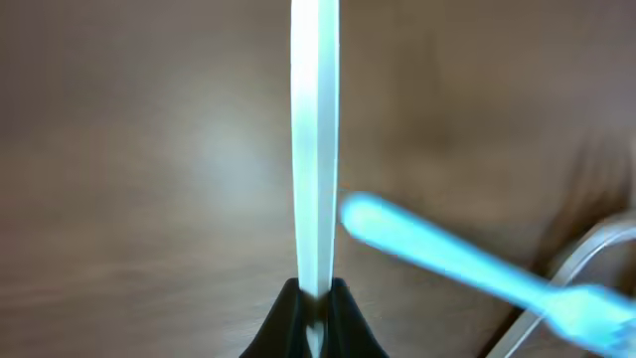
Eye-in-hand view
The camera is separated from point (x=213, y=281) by 19cm.
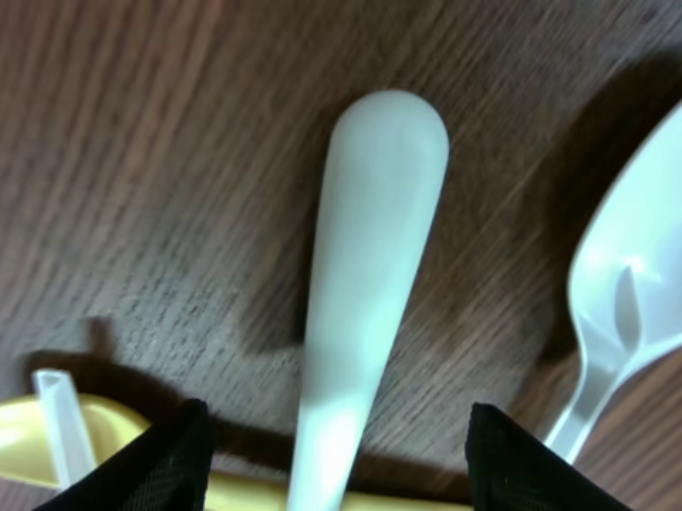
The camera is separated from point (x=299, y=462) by 11cm.
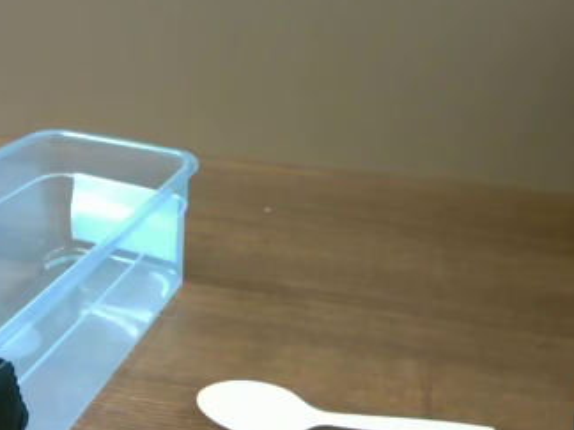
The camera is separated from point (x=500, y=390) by 36cm.
